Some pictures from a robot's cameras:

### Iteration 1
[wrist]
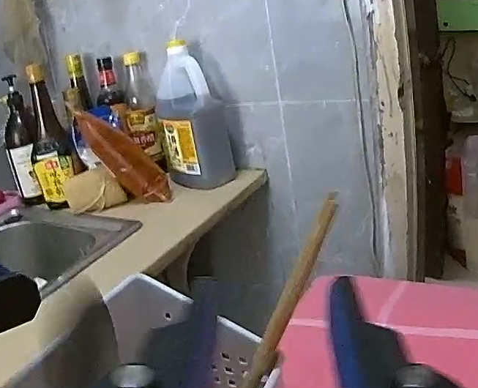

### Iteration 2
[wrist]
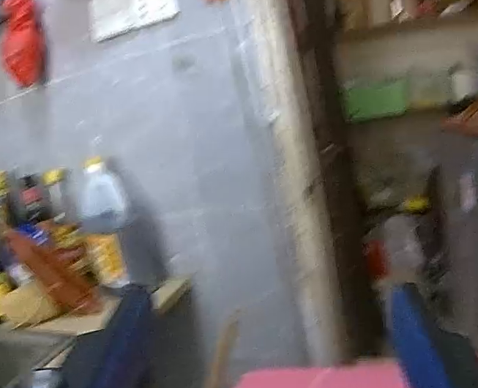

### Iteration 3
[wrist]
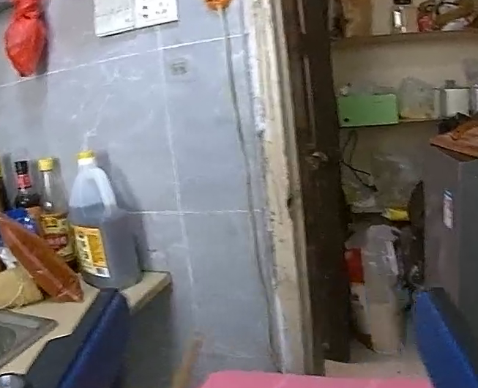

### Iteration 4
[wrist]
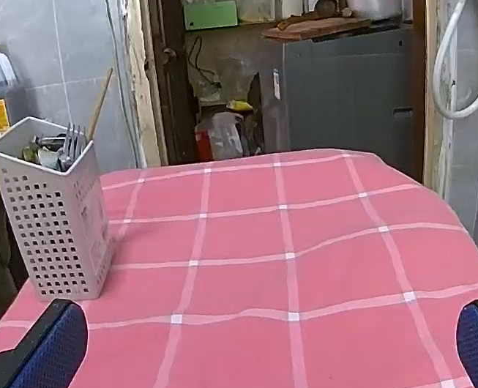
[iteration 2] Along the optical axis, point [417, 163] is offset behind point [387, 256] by 27.4 cm.
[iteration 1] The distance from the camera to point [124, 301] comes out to 20.4 cm.
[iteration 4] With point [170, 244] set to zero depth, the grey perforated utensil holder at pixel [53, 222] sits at -12.7 cm.
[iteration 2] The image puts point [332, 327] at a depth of 79.5 cm.
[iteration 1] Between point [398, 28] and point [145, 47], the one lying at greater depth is point [145, 47].
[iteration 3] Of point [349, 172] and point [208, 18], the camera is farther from point [349, 172].
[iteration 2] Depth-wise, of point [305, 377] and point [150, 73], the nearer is point [305, 377].
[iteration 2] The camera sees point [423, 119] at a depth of 181.9 cm.
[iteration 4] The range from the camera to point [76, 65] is 96.0 cm.
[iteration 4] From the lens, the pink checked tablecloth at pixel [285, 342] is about 34.3 cm away.
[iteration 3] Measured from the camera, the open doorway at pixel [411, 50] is 185.1 cm away.
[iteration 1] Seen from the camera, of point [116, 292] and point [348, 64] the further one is point [348, 64].
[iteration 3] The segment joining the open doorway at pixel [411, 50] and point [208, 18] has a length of 144.3 cm.
